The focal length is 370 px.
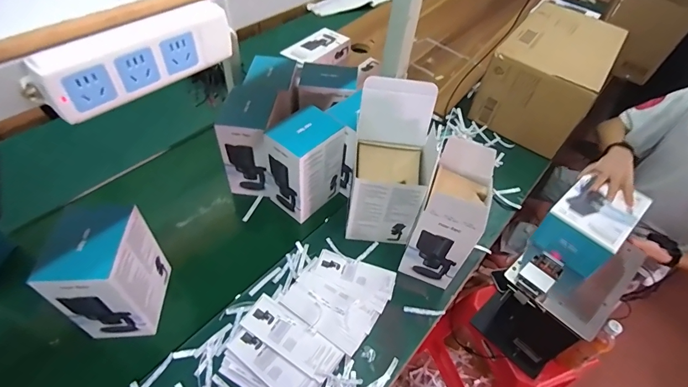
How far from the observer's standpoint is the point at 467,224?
2.205 ft

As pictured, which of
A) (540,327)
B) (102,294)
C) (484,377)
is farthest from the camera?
(484,377)

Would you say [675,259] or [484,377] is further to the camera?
[484,377]

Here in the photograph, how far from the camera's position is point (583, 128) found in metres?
2.027

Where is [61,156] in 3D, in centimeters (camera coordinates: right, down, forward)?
(-85.1, -11.1, 111.5)

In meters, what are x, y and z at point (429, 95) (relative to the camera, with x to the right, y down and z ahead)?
(0.169, -0.195, 0.733)

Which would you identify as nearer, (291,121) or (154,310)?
(154,310)

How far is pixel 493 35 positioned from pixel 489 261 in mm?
1046

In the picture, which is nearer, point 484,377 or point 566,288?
point 566,288

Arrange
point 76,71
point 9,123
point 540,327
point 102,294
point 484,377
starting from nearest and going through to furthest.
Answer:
point 76,71
point 102,294
point 540,327
point 9,123
point 484,377

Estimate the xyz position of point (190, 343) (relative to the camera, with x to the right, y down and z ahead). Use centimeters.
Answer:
(-30.2, 29.4, 72.7)

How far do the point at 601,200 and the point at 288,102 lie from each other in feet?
2.630

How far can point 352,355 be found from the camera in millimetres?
714

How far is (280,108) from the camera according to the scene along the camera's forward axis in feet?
2.997

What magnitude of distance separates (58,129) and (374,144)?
100.7 cm

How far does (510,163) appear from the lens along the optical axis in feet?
3.751

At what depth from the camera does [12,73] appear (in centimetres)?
28.6

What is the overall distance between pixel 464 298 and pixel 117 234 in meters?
1.020

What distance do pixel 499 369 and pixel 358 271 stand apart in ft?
1.800

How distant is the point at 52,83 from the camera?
0.281m

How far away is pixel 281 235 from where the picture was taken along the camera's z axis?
1542 mm

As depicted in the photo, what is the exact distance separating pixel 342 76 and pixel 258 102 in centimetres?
23.7

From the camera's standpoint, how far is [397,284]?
0.845 m
